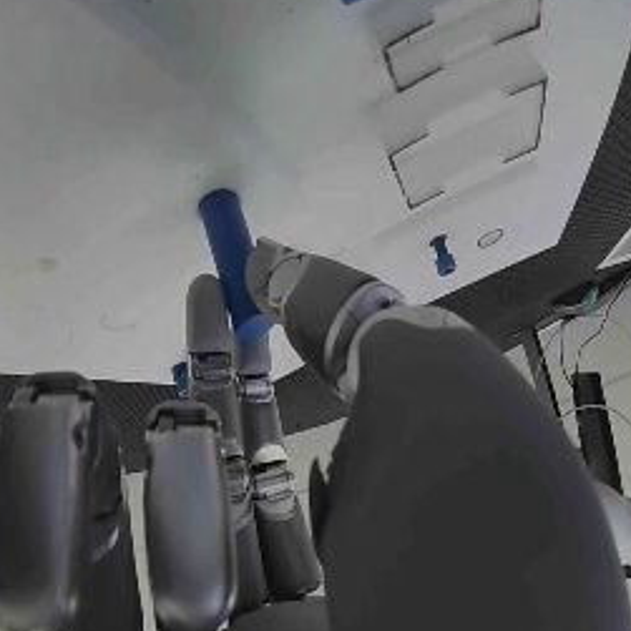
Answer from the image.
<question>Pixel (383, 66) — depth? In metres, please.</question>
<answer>0.113</answer>
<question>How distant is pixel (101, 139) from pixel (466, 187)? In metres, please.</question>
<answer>0.179</answer>
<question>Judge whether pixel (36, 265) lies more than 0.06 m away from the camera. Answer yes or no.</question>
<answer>yes</answer>
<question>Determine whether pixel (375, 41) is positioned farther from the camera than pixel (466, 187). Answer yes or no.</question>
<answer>no</answer>
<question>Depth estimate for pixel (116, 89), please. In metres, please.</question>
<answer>0.090</answer>
